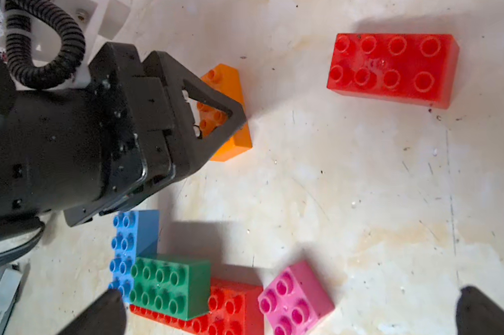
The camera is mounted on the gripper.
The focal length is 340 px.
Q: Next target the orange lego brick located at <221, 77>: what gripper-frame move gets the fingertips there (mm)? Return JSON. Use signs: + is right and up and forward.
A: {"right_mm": -49, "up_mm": 1, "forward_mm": 183}
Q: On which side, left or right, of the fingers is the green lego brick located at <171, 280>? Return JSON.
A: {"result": "left"}
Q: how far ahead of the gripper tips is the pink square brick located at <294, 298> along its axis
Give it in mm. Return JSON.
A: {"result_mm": 69}
